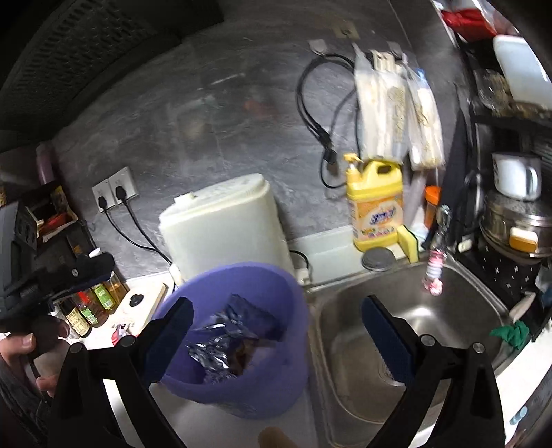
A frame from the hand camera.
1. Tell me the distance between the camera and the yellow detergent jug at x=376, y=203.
44.2 cm
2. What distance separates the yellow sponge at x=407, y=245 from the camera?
41.8 cm
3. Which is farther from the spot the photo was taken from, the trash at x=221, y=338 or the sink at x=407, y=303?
the sink
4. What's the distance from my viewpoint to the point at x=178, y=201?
35.5 cm
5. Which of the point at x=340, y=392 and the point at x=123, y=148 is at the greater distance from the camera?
the point at x=123, y=148
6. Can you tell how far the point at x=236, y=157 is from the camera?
47.2 cm
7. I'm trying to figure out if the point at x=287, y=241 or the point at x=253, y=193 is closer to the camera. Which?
the point at x=253, y=193
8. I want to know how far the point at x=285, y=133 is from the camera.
45.1 cm
